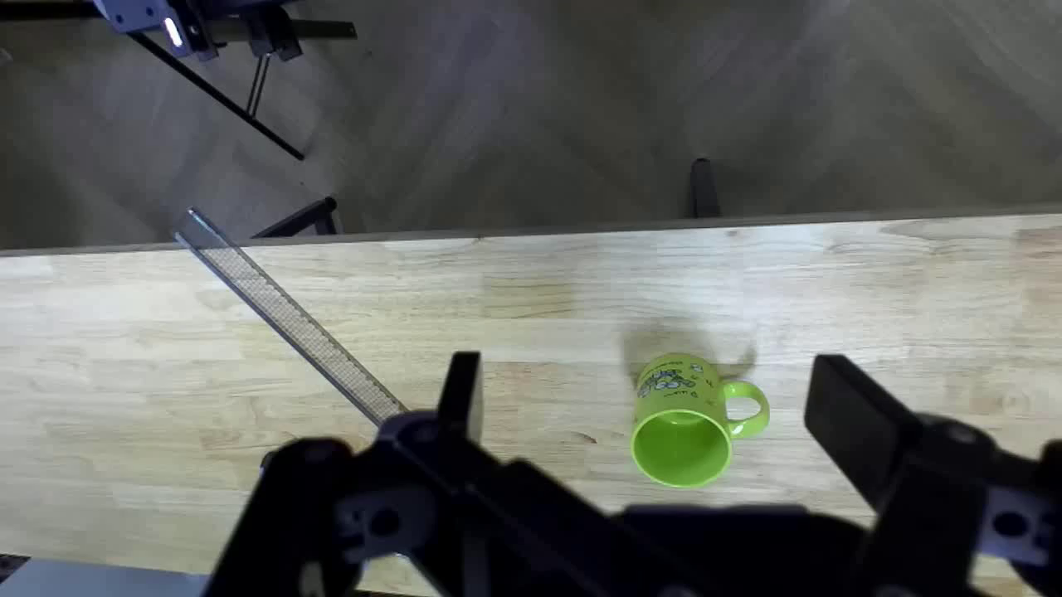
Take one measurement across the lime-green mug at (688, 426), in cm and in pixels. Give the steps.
Actual span ≈ 11.6 cm
Opposite edges: (660, 482), (717, 371)
Span in the image = √((717 - 660)² + (482 - 371)²) = 125 px
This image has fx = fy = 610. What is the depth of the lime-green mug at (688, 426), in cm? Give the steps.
Distance from the camera = focal length × actual span / span in the image = 610 × 11.6 / 125 = 56.6 cm
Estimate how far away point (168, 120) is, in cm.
140.5
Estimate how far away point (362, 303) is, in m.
0.644
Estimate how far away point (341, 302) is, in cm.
64.9
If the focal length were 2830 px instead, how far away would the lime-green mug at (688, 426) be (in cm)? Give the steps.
Distance from the camera = focal length × actual span / span in the image = 2830 × 11.6 / 125 = 262.6 cm
